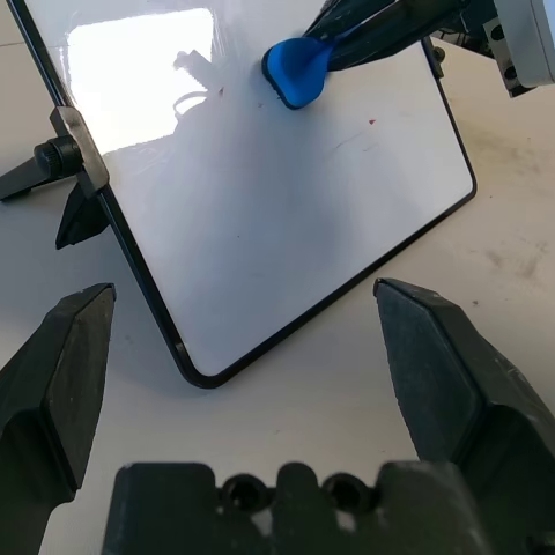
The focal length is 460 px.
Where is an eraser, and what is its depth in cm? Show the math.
Location: (297, 71)
Opposite edges: (284, 105), (303, 37)
Size in pixels = sqrt((303 - 284)^2 + (105 - 37)^2) = 71 px
Physical size ≈ 2.2 cm
Depth = focal length * physical size / size in pixels = 460 * 2.2 / 71 = 14.3 cm
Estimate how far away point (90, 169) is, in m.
0.107
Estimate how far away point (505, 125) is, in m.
0.282
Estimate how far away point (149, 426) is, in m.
0.117
